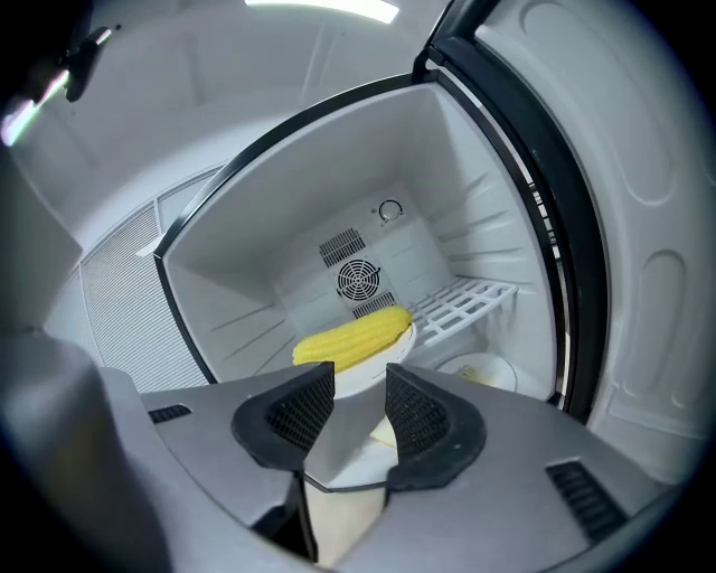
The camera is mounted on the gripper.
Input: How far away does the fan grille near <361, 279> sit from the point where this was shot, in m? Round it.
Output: 0.32
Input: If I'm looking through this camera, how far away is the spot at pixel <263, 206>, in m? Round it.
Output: 0.17
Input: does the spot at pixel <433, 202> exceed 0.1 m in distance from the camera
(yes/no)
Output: Yes.
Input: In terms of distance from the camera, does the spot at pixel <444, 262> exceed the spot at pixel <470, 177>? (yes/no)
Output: Yes.
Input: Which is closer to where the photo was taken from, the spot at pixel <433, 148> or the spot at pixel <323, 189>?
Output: spot at pixel <433, 148>
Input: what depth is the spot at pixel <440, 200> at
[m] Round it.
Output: 0.21
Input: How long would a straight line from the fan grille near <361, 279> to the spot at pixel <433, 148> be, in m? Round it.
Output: 0.23
